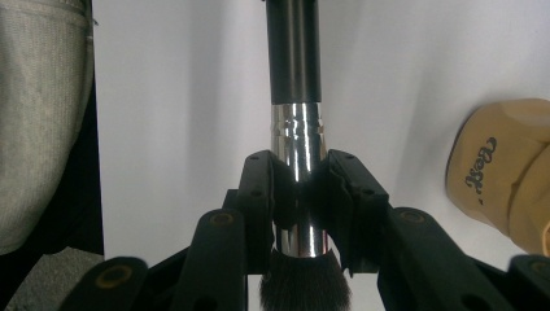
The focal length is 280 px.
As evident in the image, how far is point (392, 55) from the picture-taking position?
0.18 metres

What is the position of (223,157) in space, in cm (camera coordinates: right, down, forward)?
(-3.5, 0.1, 19.3)

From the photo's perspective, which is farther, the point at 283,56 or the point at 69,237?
the point at 69,237

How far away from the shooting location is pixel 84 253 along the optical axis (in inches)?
40.98

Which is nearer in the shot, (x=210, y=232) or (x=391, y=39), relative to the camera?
(x=210, y=232)

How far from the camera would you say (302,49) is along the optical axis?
0.262ft

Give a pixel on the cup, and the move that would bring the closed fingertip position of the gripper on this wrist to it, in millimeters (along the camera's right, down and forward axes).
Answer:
(500, 170), offset (116, 2, 42)

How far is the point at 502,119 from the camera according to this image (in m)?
0.16

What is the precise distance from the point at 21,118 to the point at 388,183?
27.1 centimetres

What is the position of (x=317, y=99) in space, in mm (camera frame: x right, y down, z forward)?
(13, -17, 84)

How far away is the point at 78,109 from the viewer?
221mm

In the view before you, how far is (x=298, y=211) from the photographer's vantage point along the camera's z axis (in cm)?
8.7

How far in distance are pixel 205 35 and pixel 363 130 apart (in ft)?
0.39

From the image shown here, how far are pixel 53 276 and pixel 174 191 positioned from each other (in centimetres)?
121.9

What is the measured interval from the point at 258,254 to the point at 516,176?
0.495ft

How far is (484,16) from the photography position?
175 millimetres

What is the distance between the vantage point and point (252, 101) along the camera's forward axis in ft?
0.60

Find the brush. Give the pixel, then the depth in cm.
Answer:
[295, 78], 8.1 cm

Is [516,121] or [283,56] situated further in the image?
[516,121]
